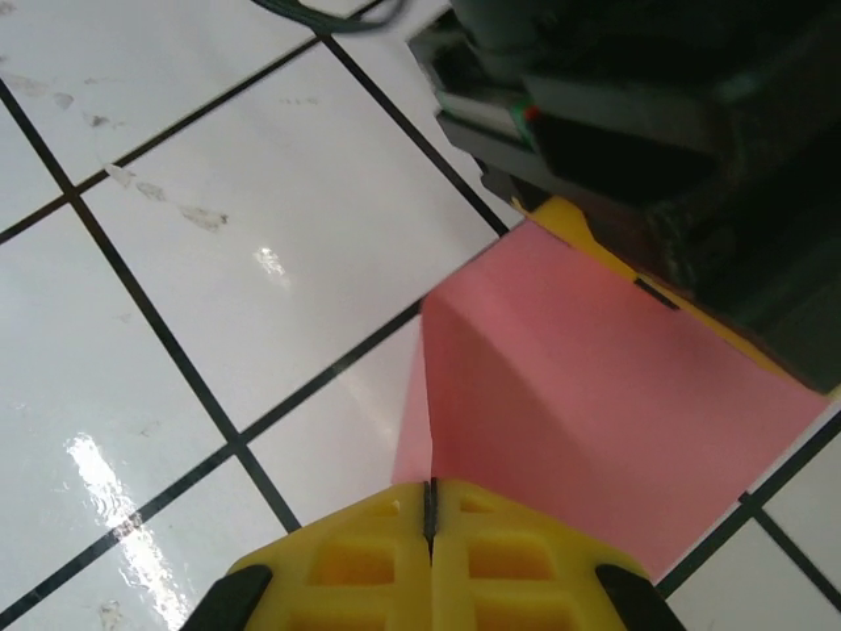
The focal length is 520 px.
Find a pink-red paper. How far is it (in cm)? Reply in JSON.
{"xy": [582, 400], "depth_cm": 14.4}
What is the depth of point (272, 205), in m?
0.165
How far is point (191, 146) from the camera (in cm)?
17.1
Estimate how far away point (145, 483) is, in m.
0.142
